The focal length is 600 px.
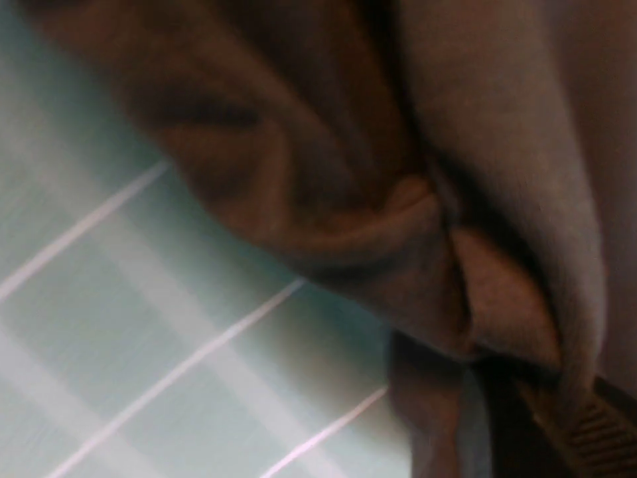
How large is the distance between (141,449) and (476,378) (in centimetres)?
11.0

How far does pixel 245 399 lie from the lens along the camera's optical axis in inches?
6.74

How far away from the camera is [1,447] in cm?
16.3

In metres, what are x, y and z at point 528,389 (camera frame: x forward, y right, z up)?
(0.101, 0.035, -0.025)

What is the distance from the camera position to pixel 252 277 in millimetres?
158

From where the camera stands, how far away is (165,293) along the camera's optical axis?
0.155 metres

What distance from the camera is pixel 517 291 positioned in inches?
4.51

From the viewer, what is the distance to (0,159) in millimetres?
136

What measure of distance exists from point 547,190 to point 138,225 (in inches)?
3.67

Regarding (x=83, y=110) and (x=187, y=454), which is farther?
(x=187, y=454)

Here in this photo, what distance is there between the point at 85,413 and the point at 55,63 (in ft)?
0.304

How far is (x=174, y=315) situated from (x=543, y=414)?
0.097m

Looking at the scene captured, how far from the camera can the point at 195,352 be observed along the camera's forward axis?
16.3 centimetres

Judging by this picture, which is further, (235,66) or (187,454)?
(187,454)

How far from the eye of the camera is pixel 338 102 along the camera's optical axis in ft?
0.437

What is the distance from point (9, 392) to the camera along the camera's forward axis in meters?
0.157

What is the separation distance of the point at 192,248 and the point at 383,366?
0.065m

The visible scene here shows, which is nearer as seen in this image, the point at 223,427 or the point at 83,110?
the point at 83,110

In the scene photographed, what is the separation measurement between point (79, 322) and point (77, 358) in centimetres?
1.1

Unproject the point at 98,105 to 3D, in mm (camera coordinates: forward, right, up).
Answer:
(135, -49, 30)

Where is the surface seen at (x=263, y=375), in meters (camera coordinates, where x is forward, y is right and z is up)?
(0.169, -0.016, -0.039)
